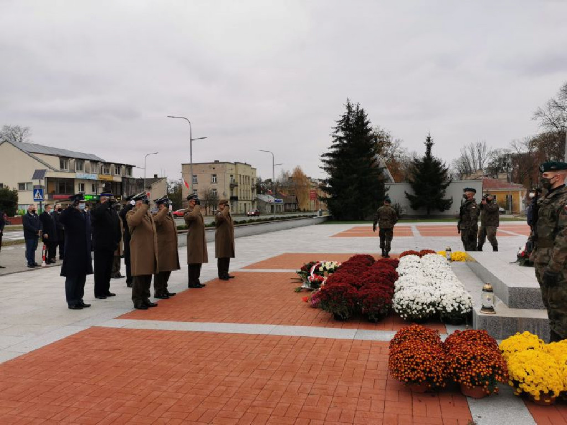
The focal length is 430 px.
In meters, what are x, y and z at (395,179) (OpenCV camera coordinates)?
(19.53, -5.77, 75.00)

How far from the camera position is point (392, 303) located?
20.9 feet

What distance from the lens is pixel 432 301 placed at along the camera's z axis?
19.6 ft

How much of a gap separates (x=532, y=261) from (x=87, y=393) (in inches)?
185

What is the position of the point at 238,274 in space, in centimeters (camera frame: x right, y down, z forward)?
(-119, 164, 1126)

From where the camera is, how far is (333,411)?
3639mm

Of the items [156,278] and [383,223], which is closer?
[156,278]

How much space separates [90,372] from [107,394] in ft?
2.33

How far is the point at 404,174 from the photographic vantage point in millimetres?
76812

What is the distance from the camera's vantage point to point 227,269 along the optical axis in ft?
35.1

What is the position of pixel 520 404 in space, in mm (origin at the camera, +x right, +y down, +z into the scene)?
(2044, 1657, 3699)

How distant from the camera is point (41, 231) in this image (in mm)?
13977

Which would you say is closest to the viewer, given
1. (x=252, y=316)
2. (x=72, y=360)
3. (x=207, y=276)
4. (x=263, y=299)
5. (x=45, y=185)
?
(x=72, y=360)

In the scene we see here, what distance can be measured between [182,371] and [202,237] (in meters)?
4.91

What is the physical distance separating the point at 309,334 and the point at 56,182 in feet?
212

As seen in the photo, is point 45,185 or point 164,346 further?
point 45,185

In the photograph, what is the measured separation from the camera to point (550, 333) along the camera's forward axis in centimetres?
462

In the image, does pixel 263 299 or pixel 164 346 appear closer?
pixel 164 346

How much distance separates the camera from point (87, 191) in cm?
6706

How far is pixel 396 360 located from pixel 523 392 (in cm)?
112

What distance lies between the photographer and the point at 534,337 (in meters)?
4.04

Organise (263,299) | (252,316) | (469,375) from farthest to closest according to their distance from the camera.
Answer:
(263,299), (252,316), (469,375)

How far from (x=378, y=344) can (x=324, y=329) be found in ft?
3.06
